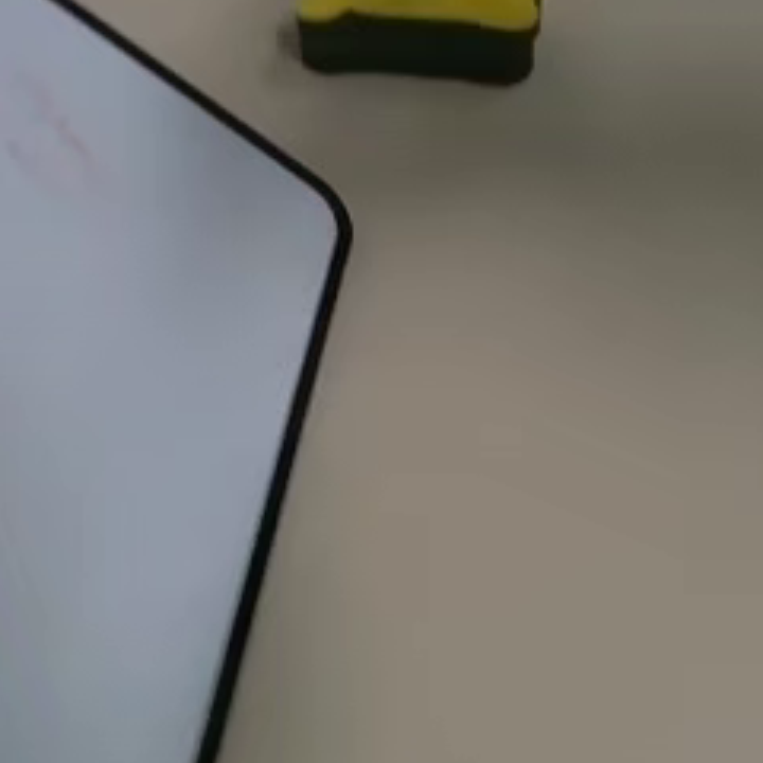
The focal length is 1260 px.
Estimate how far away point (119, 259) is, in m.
0.254
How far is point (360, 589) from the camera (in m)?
0.245
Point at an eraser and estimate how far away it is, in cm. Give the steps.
Position in the image: (418, 17)
Edges: (296, 10), (538, 23)
Apparent size = sqrt((538 - 296)**2 + (23 - 10)**2) = 242 px
Actual size ~ 6.5 cm
Depth = focal length * actual size / apparent size = 1260 * 6.5 / 242 = 33.8 cm
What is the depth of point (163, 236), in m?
0.265
